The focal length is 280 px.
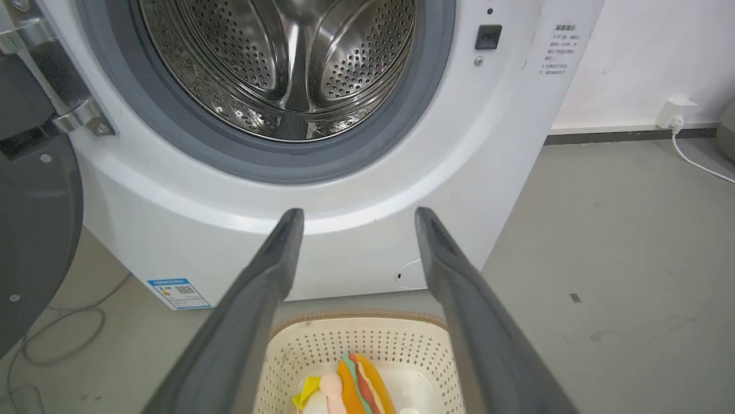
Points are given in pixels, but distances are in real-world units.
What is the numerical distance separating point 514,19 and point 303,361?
1.797ft

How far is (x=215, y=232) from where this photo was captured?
1.305ft

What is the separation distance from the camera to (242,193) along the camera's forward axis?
38.2 centimetres

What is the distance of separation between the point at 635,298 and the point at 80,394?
1.099 metres

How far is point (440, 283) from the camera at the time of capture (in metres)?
0.079

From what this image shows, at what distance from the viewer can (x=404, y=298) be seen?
1.912ft

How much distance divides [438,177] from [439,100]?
0.100m

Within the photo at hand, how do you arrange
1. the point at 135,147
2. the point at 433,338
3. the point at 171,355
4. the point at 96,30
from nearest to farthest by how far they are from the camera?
the point at 96,30
the point at 135,147
the point at 433,338
the point at 171,355

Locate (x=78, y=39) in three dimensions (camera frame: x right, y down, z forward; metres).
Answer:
(-0.263, -0.149, 0.242)

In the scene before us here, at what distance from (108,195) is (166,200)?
2.56 inches

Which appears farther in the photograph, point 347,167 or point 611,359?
point 611,359

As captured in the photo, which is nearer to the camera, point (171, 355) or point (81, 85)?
point (81, 85)

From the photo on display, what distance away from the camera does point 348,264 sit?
0.481 meters

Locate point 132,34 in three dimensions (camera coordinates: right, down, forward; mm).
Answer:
(-241, -173, 280)

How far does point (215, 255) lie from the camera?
0.435 metres

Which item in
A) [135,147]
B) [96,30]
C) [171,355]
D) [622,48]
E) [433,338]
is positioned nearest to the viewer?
[96,30]

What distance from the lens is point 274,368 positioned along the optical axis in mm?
410

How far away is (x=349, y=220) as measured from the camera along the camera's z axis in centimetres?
41.6

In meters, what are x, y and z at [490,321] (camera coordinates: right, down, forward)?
(0.028, 0.027, 0.062)

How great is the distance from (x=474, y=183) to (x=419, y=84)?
0.509 feet

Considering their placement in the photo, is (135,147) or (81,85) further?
(135,147)

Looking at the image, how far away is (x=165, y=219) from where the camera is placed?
14.76 inches

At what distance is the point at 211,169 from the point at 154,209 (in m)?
0.096
